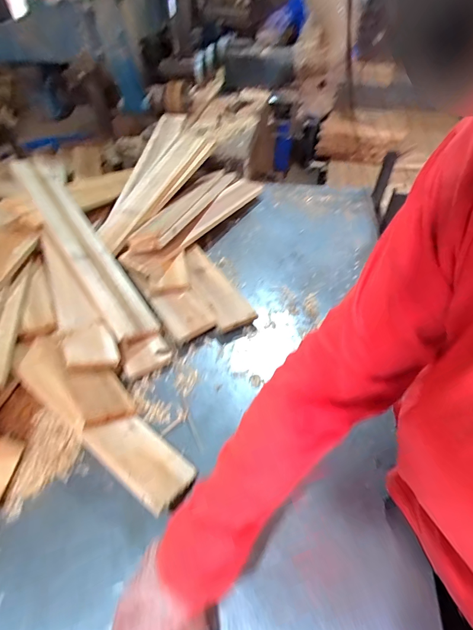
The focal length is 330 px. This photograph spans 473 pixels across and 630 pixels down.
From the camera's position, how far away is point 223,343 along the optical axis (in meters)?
0.63

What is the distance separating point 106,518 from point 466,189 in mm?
510

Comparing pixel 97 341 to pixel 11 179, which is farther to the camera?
pixel 11 179

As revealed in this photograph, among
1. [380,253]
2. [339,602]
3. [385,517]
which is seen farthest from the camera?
[385,517]

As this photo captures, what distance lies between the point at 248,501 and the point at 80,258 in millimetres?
528

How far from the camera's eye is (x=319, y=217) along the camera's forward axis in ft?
3.04

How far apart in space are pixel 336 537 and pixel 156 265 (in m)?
0.56

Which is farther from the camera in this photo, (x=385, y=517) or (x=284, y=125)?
(x=284, y=125)

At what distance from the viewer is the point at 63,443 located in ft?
1.65

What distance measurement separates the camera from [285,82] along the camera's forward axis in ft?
4.41

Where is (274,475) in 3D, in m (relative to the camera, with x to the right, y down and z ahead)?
(0.036, 0.151, 0.314)

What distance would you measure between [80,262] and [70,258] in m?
0.02

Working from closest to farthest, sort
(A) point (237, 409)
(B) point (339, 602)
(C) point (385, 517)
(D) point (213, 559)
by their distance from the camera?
(D) point (213, 559), (B) point (339, 602), (C) point (385, 517), (A) point (237, 409)

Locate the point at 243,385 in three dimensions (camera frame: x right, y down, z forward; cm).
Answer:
(1.2, 12.0, 56.6)

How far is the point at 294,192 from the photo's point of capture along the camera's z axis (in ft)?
3.32

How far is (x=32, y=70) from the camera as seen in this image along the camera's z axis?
42.96 inches

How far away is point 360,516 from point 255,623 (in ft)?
0.57

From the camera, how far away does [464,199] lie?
0.18m

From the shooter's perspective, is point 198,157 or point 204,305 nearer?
point 204,305

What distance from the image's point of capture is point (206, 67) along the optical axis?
1.33m

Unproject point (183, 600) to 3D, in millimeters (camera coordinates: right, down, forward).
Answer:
(-44, 237, 278)

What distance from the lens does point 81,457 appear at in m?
0.49

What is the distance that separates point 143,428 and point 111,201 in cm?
61.5
